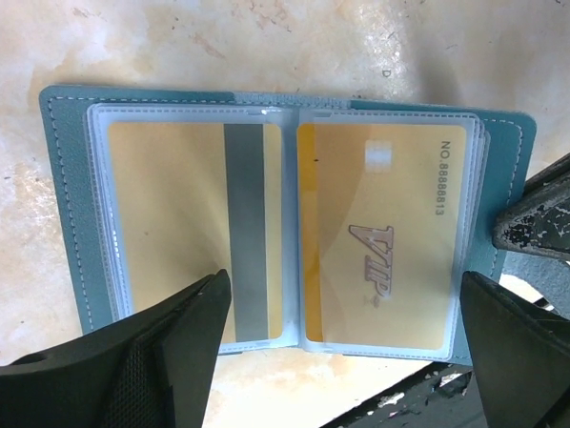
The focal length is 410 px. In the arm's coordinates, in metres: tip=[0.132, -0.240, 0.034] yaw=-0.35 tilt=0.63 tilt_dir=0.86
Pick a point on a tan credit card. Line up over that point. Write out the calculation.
Tan credit card: at (381, 173)
Where the gripper would land: (340, 280)
Offset right in the image: about 0.011 m
Offset up in the image: about 0.039 m
Image right, in the arm's axes = (cos(yaw), sin(yaw)) = (cos(-0.35), sin(-0.35)) = (0.939, -0.343)
Image up, in the arm's axes = (-sin(yaw), cos(yaw)) = (0.343, 0.939)
Move = offset right * image right + offset up * image up = 0.011 * (0.939, -0.343) + 0.039 * (0.343, 0.939) = (0.024, 0.033) m
Goal = tip + move = (0.132, -0.240) + (0.024, 0.033) = (0.156, -0.207) m
Distance to move = sqrt(0.024^2 + 0.033^2) = 0.041 m
Lined up before moving (within 0.02 m)? 0.041 >= 0.02, so no
